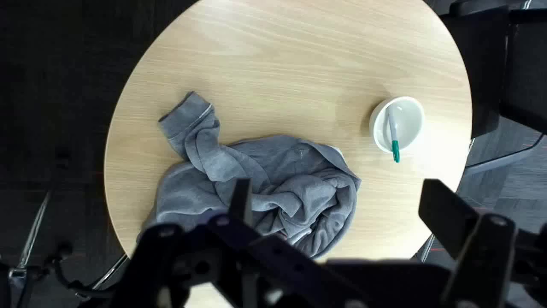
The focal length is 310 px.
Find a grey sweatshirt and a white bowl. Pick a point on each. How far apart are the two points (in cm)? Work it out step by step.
Grey sweatshirt: pixel (304, 182), depth ≈ 67.7 cm
White bowl: pixel (409, 109), depth ≈ 71.6 cm
Gap across the image ≈ 29.1 cm
Depth gap = 71.6 - 67.7 = 3.9 cm
Distance = sqrt(gap across the image^2 + depth gap^2) = sqrt(29.1^2 + 3.9^2) = 29.4 cm
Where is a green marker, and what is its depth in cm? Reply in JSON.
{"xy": [390, 108], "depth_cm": 71.7}
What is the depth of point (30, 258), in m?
1.45
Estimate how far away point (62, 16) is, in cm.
114.0
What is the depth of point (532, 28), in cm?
108.8
